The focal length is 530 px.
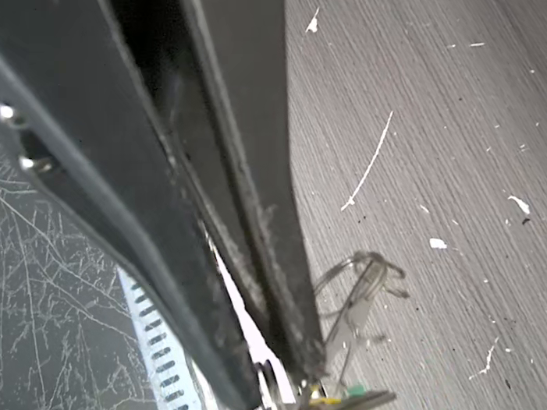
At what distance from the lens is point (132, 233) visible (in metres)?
0.087

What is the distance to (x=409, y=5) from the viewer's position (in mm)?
393

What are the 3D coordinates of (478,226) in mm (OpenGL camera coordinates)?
(142, -14, -357)

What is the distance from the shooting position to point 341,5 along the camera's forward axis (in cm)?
41.2

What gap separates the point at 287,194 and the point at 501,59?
0.329m

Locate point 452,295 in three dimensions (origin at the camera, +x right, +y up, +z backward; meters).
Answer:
(0.123, -0.059, -0.358)

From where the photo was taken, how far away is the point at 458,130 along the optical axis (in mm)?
369

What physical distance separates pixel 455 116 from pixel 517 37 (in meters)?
0.068

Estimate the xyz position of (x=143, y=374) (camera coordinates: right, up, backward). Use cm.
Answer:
(-10.3, -12.6, -42.8)

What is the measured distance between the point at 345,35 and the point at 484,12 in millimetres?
104

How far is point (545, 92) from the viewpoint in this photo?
1.155ft

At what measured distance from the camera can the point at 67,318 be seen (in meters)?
0.461

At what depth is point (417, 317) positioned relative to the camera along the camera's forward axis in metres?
0.365

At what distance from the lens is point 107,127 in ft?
0.270

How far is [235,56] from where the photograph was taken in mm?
90
